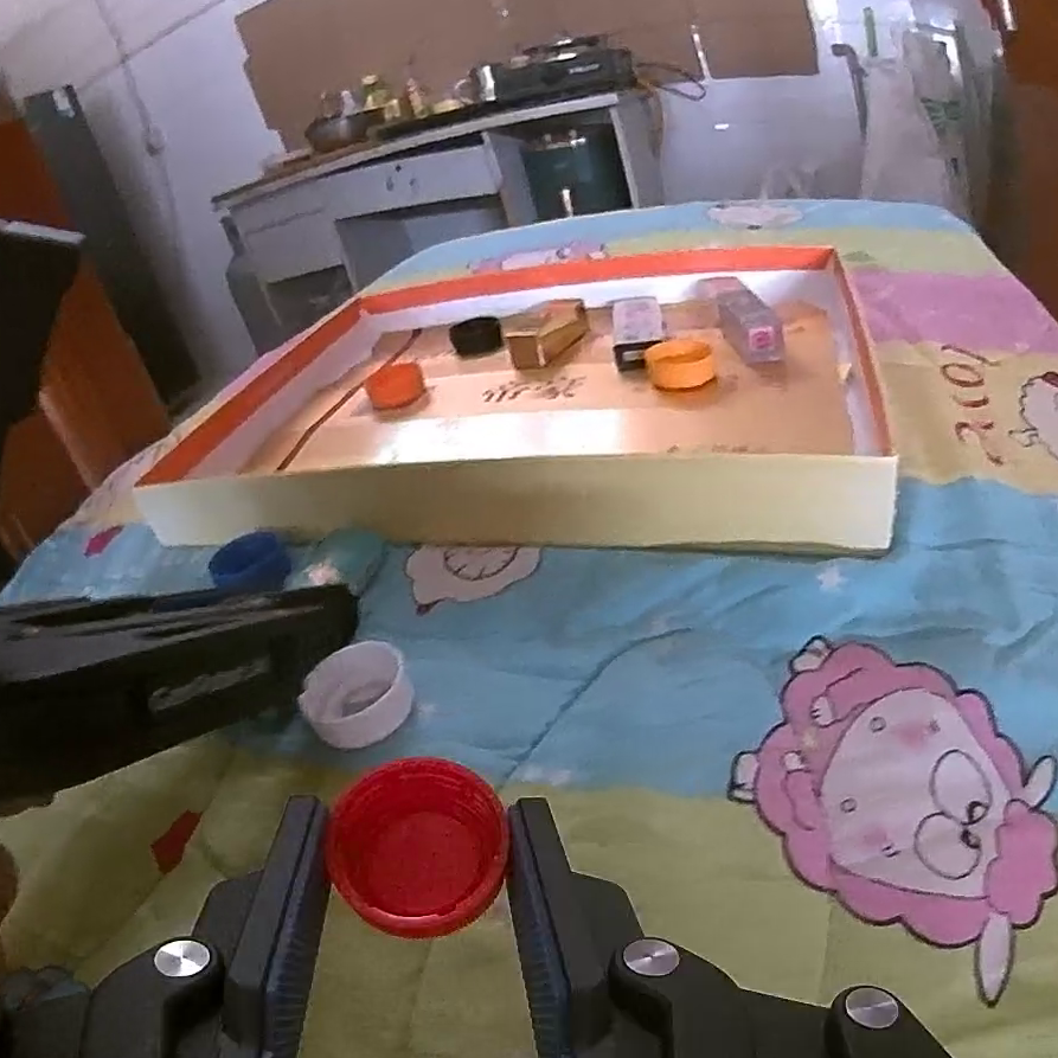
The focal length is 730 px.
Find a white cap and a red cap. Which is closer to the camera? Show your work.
White cap: pixel (360, 691), depth ≈ 20.0 cm
Red cap: pixel (416, 859), depth ≈ 11.7 cm
Compare the depths: 11.7 < 20.0
Answer: red cap
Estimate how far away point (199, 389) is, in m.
2.839
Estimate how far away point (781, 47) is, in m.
1.321
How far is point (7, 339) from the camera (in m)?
0.103
